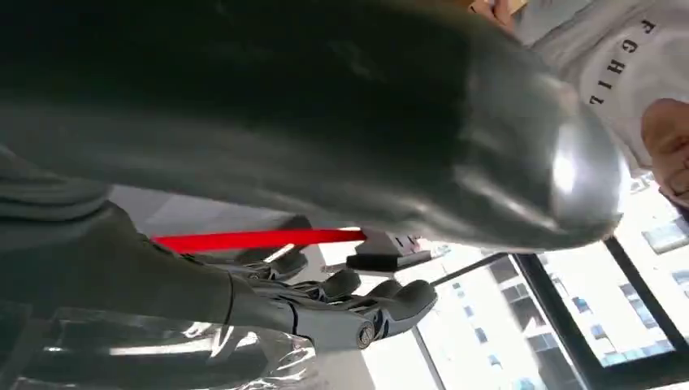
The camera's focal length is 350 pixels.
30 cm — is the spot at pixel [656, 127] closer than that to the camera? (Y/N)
N.
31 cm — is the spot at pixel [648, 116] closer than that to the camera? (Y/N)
N.
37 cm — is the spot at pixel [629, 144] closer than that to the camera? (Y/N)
N.
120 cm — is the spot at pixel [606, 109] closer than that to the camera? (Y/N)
Y.
